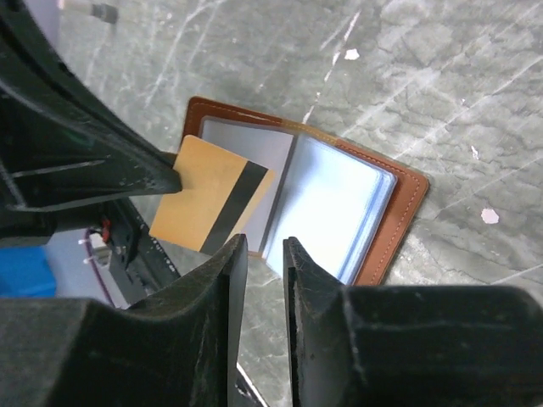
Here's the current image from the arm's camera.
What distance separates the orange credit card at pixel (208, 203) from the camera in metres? about 0.197 m
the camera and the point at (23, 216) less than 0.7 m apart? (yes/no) yes
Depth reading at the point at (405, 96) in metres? about 0.172 m
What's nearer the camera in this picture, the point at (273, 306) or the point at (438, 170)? the point at (438, 170)
